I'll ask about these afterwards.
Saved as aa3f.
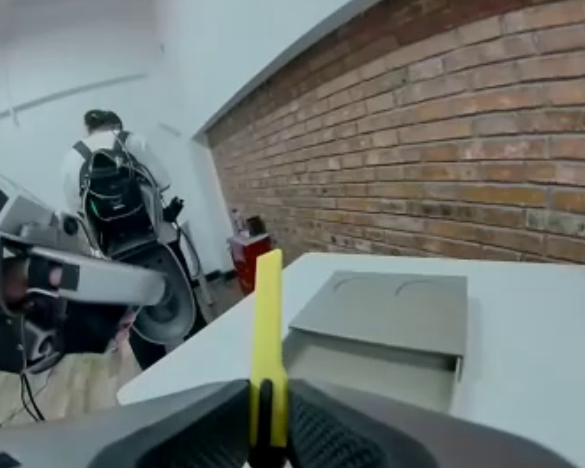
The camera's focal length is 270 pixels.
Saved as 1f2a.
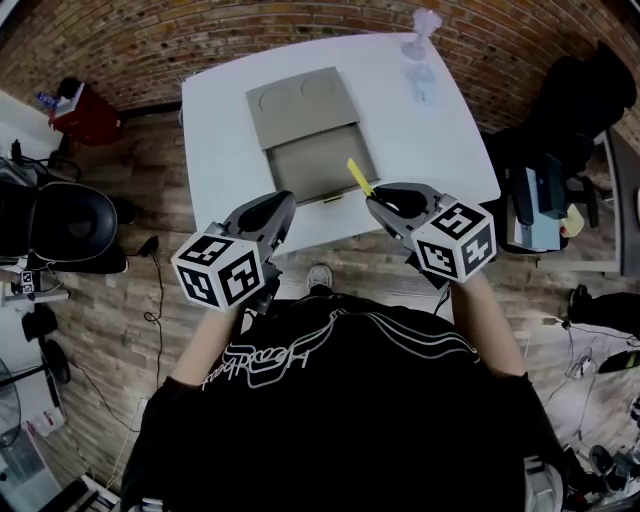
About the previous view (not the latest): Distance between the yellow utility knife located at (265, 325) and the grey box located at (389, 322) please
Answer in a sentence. The segment joining the yellow utility knife located at (265, 325) and the grey box located at (389, 322) has a length of 26.9 centimetres.
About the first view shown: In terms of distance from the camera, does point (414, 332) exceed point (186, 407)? Yes
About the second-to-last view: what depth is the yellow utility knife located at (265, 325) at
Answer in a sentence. The distance between the lens and the yellow utility knife located at (265, 325) is 11.7 centimetres.
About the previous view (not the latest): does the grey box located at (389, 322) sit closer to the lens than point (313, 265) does Yes
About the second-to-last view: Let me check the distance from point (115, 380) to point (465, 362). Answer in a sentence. The vector from point (115, 380) to point (465, 362) has a length of 195.7 centimetres.
